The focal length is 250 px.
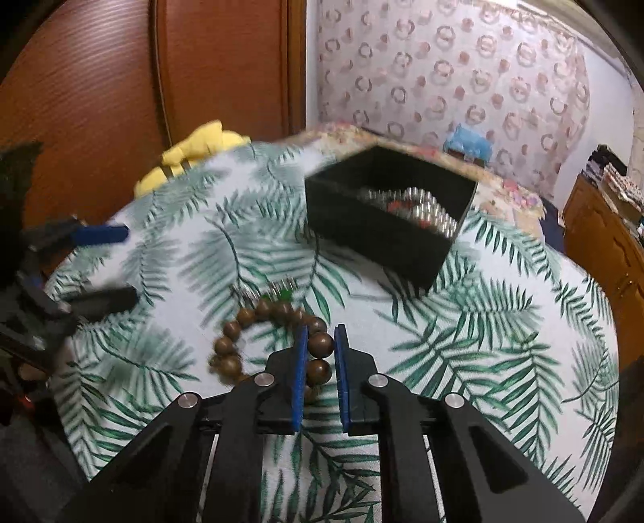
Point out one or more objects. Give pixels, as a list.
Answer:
- wooden sliding door [120, 80]
- bracelet [319, 346]

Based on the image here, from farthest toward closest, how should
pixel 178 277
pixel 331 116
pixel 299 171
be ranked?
pixel 331 116, pixel 299 171, pixel 178 277

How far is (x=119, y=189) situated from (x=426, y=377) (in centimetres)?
103.3

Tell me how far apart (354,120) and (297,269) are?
221.4cm

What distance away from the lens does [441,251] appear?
15.4 centimetres

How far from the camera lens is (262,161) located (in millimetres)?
358

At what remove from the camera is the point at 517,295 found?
179 millimetres

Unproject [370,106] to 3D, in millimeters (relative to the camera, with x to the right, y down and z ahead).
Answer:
(430, -1411, 1757)

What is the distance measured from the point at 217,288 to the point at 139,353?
0.087 m

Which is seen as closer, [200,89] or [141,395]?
[141,395]

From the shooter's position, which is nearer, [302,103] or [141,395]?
[141,395]

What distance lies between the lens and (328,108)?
1965 mm

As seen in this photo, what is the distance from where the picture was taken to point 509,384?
127mm

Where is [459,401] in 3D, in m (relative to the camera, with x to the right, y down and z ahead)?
(0.045, 0.042, 0.063)

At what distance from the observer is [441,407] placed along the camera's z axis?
0.213ft

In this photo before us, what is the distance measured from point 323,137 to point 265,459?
52.51 inches

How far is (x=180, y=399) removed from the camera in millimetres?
63

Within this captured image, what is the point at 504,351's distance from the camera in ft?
0.475
